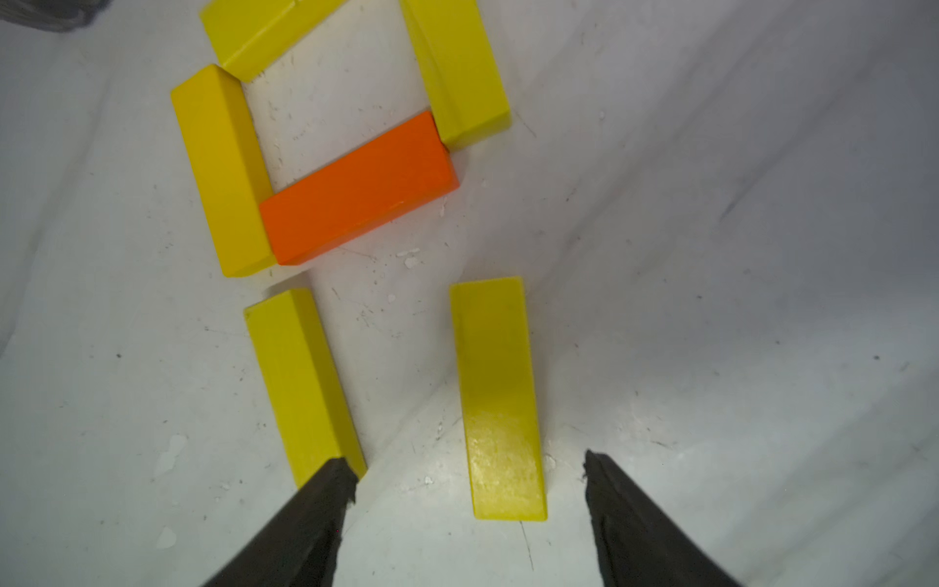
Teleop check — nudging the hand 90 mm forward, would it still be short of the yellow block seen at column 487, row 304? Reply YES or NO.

NO

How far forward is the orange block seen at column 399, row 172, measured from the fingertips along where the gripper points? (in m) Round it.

0.08 m

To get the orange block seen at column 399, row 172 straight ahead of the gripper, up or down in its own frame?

up

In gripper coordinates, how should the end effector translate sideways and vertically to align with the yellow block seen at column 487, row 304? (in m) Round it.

0.01 m to the right, 0.03 m up

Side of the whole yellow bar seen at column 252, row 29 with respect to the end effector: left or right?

left

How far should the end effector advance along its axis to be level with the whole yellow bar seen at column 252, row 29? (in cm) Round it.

12 cm

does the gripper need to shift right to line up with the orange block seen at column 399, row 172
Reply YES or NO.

NO

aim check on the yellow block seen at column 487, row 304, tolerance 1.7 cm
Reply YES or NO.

NO

